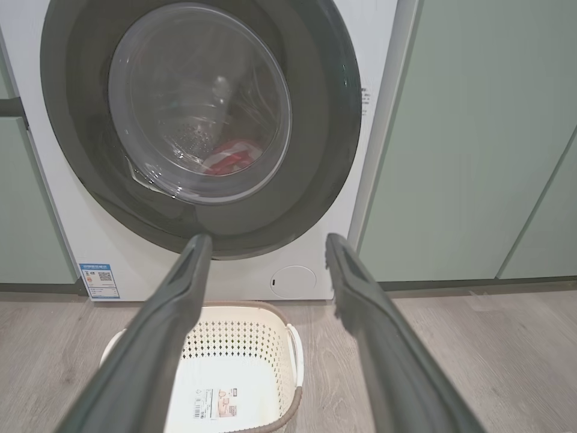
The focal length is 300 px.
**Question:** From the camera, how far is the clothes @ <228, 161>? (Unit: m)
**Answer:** 0.563

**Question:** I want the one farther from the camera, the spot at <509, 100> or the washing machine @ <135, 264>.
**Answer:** washing machine @ <135, 264>

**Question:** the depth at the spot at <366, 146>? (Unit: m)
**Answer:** 0.556

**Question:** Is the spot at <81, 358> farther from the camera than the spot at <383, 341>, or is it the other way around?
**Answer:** spot at <81, 358>

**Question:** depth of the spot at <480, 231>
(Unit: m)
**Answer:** 0.717

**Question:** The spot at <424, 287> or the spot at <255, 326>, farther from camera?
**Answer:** spot at <424, 287>

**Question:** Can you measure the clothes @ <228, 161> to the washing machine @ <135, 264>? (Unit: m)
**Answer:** 0.325

